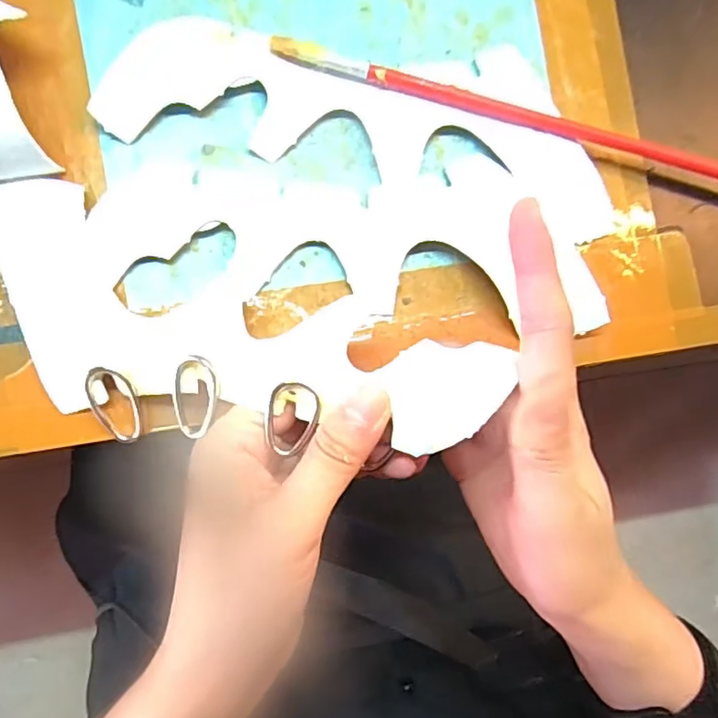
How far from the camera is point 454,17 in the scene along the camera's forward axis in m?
0.284

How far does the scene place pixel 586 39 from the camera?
0.953ft

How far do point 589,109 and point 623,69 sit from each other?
2.5 cm

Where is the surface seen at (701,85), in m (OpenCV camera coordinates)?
(0.171, -0.136, 0.303)

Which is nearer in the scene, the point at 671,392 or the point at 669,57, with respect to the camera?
the point at 669,57

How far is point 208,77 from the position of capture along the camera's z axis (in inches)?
10.10

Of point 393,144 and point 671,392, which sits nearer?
point 393,144

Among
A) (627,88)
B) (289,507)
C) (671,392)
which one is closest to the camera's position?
(289,507)

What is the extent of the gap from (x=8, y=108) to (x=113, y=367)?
4.00 inches

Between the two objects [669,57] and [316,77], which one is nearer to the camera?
[316,77]

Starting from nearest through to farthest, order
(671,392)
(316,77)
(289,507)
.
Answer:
(289,507) → (316,77) → (671,392)

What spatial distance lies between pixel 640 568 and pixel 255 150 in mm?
1114

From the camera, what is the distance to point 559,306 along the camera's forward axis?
20.2 centimetres

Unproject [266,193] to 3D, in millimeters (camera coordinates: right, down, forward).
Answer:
(-40, -70, 258)

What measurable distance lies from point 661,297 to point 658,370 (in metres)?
0.875

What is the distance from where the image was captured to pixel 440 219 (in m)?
0.260

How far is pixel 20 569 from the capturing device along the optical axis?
0.951 meters

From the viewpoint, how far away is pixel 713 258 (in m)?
0.288

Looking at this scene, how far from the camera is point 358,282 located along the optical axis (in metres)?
0.257

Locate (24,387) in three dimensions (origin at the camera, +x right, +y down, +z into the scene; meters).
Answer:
(-0.135, 0.012, 0.236)

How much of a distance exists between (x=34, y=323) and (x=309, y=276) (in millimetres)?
113

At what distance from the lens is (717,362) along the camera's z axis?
109.9 cm

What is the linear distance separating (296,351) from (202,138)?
11.1 cm
